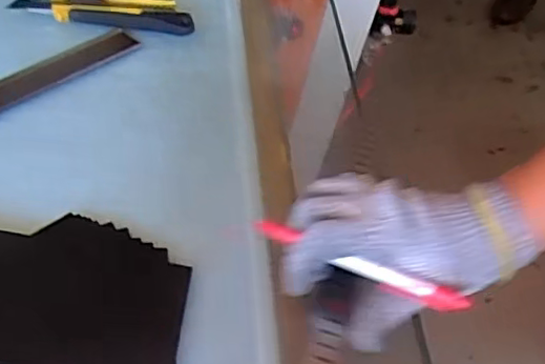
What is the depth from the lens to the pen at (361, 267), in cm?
40.4
